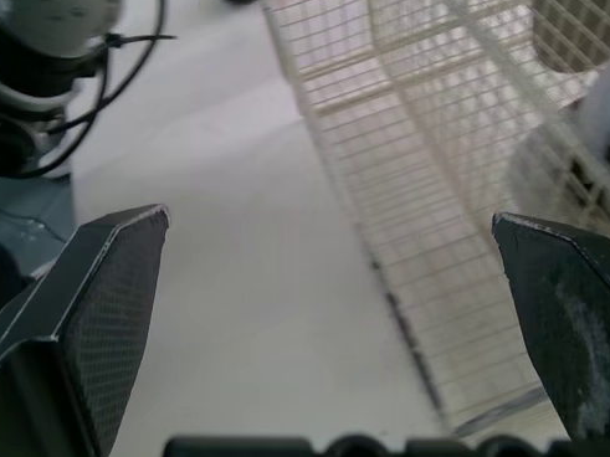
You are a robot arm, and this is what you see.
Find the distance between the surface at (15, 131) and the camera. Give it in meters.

0.292m

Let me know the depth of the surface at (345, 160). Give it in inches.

13.0in

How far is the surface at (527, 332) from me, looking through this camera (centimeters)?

8.9cm

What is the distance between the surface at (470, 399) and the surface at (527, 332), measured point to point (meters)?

0.171m

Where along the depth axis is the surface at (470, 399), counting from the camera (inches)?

9.5in

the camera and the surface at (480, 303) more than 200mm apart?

Yes

